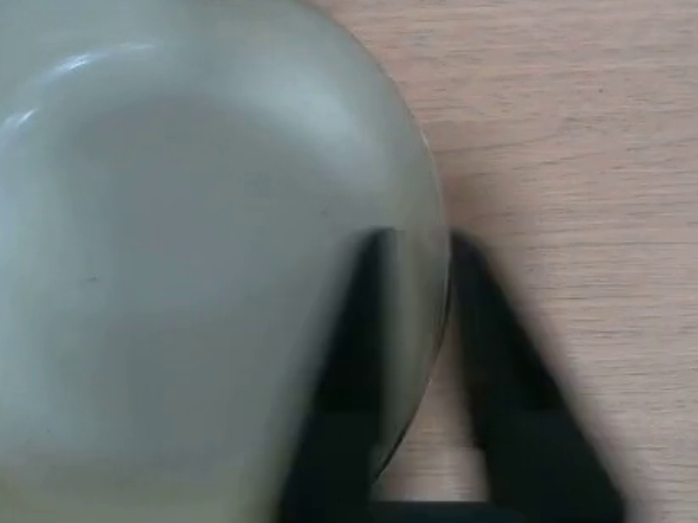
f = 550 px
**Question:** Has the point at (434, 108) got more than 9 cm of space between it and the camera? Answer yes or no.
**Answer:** yes

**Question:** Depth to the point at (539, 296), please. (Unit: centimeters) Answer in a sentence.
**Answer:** The image puts the point at (539, 296) at a depth of 12.9 cm.

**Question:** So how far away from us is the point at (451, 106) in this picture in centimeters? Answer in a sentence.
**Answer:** In camera coordinates, the point at (451, 106) has a depth of 14.1 cm.

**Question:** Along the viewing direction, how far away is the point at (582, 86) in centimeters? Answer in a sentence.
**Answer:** The camera's distance to the point at (582, 86) comes out to 13.8 cm.

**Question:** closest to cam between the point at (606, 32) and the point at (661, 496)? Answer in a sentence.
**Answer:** Of the point at (606, 32) and the point at (661, 496), nearest the camera position is the point at (661, 496).

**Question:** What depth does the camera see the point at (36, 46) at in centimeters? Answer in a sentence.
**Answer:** In camera coordinates, the point at (36, 46) has a depth of 13.7 cm.

